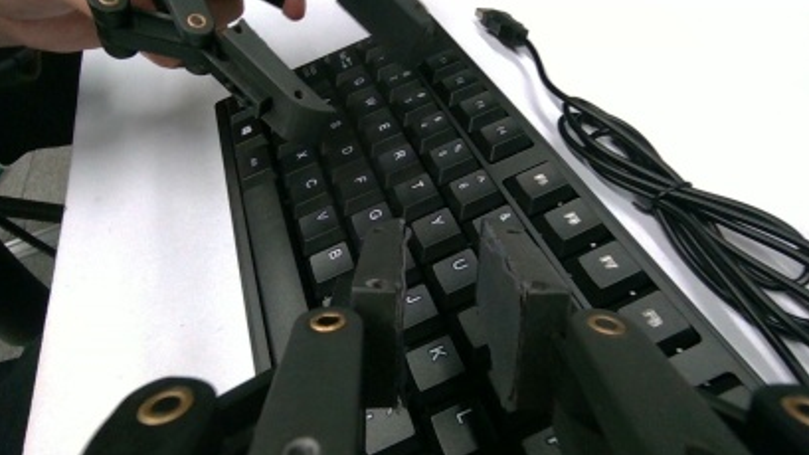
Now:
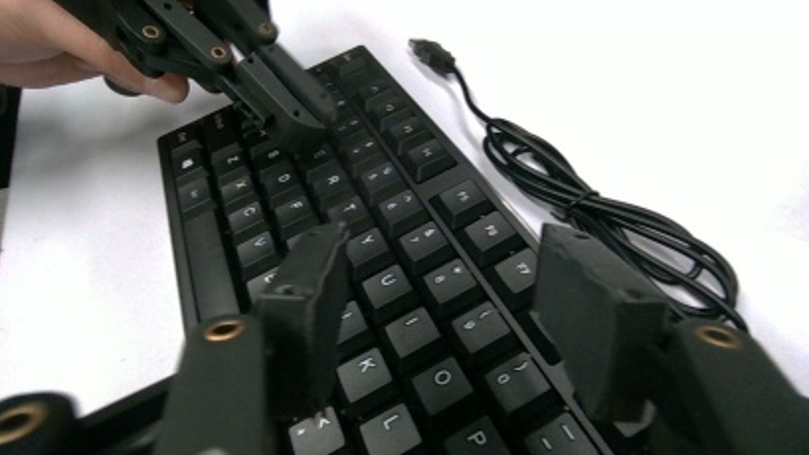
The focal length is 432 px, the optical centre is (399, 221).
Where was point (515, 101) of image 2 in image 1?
[592, 79]
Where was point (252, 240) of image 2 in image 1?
[314, 213]
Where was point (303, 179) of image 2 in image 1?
[368, 152]
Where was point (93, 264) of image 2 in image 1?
[152, 227]
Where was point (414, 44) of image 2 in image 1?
[482, 14]
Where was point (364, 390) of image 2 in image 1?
[435, 379]
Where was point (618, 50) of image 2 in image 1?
[712, 26]
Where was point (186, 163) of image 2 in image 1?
[246, 129]
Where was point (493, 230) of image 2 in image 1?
[575, 218]
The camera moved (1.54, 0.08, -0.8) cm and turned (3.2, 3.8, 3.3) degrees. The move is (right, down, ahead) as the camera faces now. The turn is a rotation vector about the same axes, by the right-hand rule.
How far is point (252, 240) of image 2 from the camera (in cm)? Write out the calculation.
Match in image 1: (314, 213)
Lens distortion: small
With the camera's turn undone = (314, 213) rotated by (-3.2, -3.8, -3.3) degrees = (284, 243)
Parallax in x = 284 - 252 = 32 px
Pixels from centre = 284 - 399 = -115 px
Depth = (focal length * move right - pixels from centre * move ahead) / parallax = (432 * 1.54 - (-115) * (-0.8)) / 32 = (665.28 - 92) / 32 = 573.28 / 32 = 17.9 cm
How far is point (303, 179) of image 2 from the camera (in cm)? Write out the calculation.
Match in image 1: (368, 152)
Lens distortion: small
With the camera's turn undone = (368, 152) rotated by (-3.2, -3.8, -3.3) degrees = (336, 179)
Parallax in x = 336 - 303 = 33 px
Pixels from centre = 336 - 399 = -63 px
Depth = (focal length * move right - pixels from centre * move ahead) / parallax = (432 * 1.54 - (-63) * (-0.8)) / 33 = (665.28 - 50.4) / 33 = 614.88 / 33 = 18.6 cm
